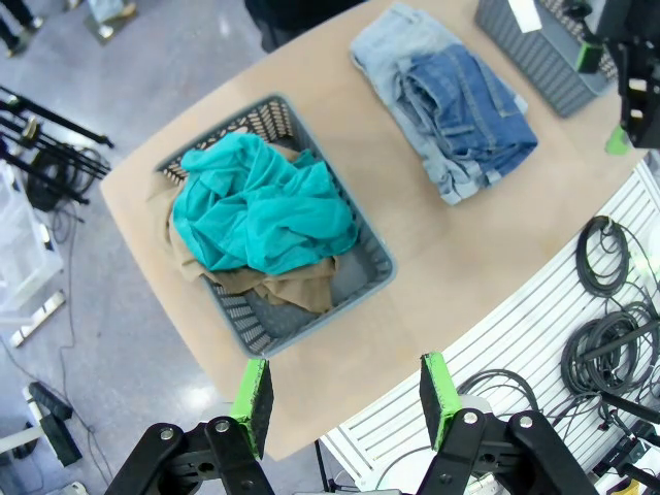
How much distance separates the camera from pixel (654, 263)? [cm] Pixel (654, 263) sits about 67.0 cm away.
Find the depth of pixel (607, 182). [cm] I'd say 58.5 cm.
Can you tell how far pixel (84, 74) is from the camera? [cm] 161.5 cm, roughly.
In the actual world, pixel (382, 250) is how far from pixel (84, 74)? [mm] About 2069 mm apart.
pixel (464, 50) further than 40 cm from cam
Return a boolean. True
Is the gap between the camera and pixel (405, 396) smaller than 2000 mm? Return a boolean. True
